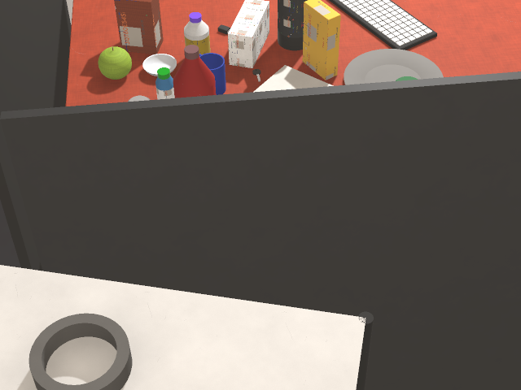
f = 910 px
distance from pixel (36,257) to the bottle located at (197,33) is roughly 71 cm
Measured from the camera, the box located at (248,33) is 226 cm away.
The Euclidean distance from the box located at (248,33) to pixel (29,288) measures 136 cm.
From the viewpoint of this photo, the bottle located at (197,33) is 226 cm away.
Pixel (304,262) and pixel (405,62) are 72 cm apart.
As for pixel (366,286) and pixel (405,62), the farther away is pixel (405,62).
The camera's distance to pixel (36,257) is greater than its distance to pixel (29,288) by 90 cm.
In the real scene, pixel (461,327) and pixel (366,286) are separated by 29 cm, point to point.
